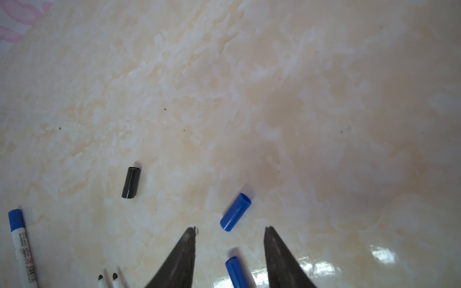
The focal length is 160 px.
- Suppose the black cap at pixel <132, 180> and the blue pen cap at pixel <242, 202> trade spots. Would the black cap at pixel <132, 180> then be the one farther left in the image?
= no
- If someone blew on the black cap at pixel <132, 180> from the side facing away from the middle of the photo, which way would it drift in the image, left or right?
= right
